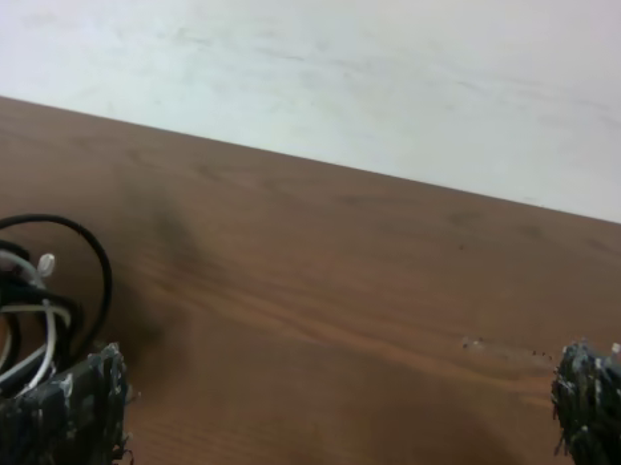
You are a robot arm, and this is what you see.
the spot at (221, 97) distance to camera (millimetres) = 636
the spot at (165, 303) distance to camera (millimetres) = 352
the spot at (303, 334) distance to camera (millimetres) = 334
